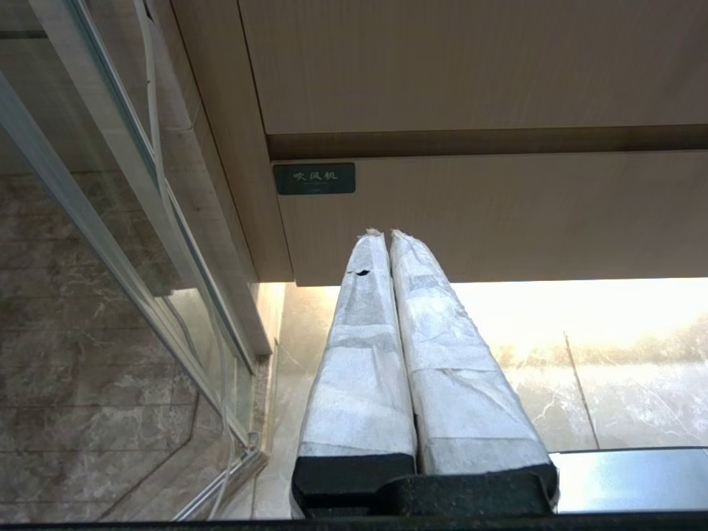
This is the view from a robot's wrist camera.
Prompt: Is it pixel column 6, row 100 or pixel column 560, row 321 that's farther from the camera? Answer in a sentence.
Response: Between pixel column 6, row 100 and pixel column 560, row 321, the more distant from the lens is pixel column 560, row 321.

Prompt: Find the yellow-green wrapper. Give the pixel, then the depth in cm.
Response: I don't see a yellow-green wrapper.

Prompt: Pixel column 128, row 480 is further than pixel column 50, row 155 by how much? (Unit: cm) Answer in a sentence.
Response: Taking pixel column 50, row 155 as the reference, pixel column 128, row 480 is farther away by 44.7 centimeters.

